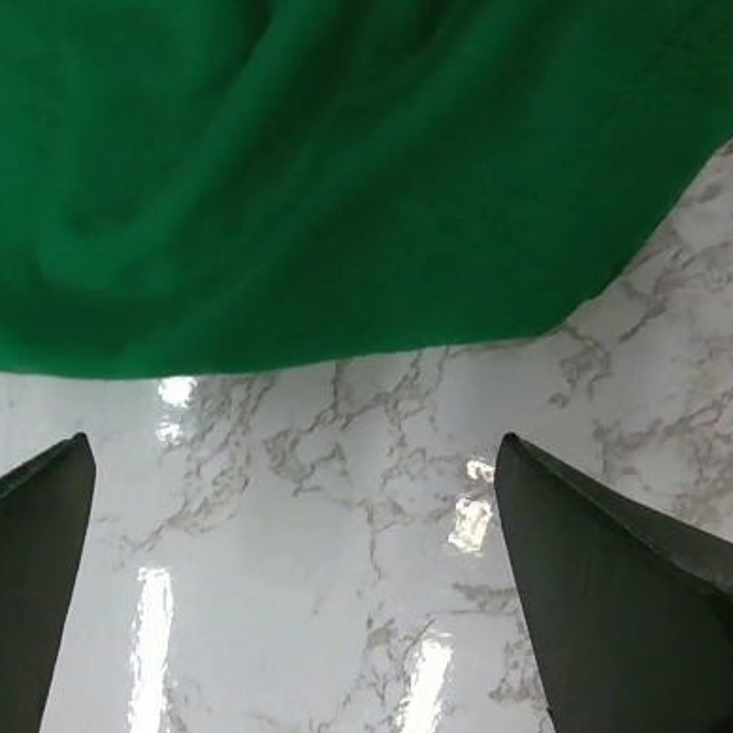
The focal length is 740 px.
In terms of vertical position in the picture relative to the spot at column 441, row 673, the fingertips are further up.
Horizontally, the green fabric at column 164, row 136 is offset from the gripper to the left.
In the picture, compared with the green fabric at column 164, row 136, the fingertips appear lower.
